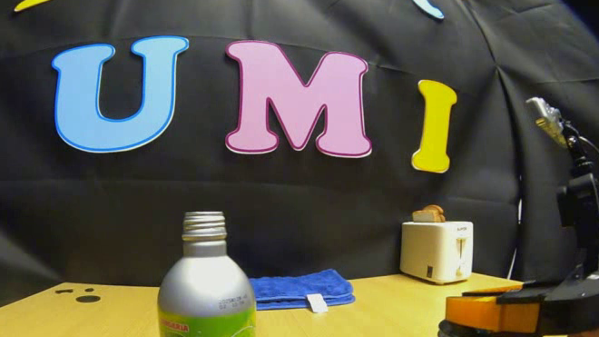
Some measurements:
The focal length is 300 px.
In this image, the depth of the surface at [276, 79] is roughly 633 millimeters.
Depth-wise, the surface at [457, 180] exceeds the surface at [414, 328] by 458 millimeters.
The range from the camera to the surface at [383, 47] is 753 millimeters.
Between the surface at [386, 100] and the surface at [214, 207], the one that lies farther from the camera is the surface at [386, 100].
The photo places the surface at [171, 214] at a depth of 567 millimeters.
